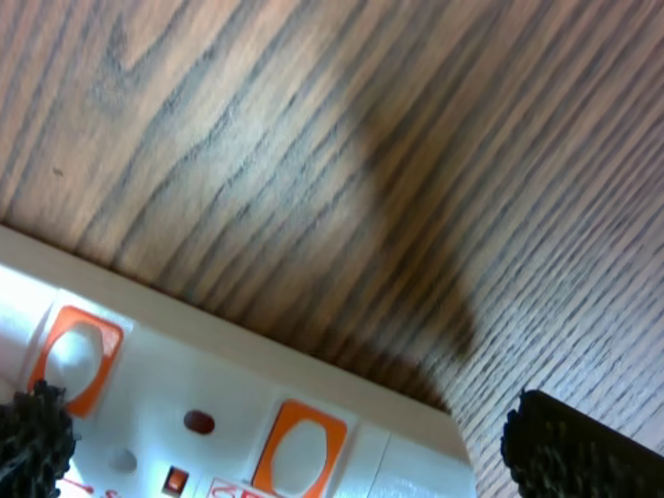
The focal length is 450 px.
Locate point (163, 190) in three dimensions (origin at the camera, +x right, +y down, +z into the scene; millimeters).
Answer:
(-42, -15, 109)

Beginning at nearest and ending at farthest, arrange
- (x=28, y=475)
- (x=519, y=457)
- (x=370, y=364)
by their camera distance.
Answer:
1. (x=28, y=475)
2. (x=519, y=457)
3. (x=370, y=364)

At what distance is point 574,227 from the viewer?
10.8 centimetres

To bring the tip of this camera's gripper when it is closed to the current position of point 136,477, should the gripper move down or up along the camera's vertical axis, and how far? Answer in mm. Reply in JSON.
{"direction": "down", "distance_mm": 18}

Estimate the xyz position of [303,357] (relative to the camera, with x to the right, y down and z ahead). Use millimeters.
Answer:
(-7, 27, 114)

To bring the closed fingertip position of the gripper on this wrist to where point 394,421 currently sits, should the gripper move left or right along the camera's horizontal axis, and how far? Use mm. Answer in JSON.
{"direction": "right", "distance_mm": 22}

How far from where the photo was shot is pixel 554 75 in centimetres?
10.0

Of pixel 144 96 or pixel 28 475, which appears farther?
pixel 144 96

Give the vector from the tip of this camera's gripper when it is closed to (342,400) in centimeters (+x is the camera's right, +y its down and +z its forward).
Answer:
(1.0, 0.0, 0.9)

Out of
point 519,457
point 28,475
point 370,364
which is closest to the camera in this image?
point 28,475

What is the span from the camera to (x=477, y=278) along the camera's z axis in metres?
0.112

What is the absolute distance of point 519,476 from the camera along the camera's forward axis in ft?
0.323

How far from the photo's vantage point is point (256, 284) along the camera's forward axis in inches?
4.49

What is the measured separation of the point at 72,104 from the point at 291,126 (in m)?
0.054

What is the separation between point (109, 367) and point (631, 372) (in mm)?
125

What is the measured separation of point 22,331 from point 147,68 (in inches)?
2.60

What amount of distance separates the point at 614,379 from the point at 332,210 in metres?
0.083

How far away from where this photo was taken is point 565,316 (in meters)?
0.113

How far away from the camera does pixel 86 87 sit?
0.104 metres

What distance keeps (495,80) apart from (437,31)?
0.055 feet

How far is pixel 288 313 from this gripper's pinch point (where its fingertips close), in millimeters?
28

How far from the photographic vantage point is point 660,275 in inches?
4.34

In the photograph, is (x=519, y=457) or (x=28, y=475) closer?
(x=28, y=475)

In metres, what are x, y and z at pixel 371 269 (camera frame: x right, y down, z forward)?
(0.009, 0.005, 0.112)

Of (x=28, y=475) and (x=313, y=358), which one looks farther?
(x=313, y=358)

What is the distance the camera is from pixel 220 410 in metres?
0.098

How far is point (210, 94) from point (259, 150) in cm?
1.7
